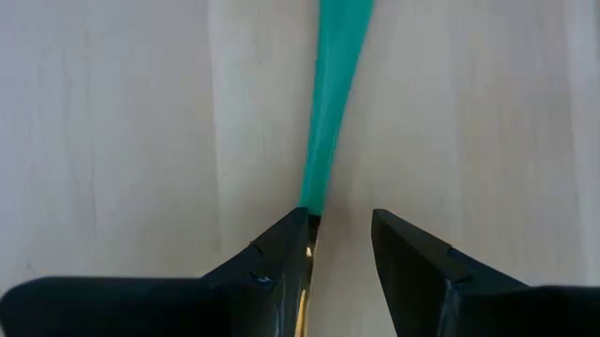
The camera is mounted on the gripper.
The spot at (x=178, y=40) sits 112 mm from the camera.
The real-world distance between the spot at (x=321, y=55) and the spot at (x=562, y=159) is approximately 101 mm.
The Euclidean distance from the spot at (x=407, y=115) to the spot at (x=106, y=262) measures 124 mm.
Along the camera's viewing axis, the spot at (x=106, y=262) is 110 mm out.
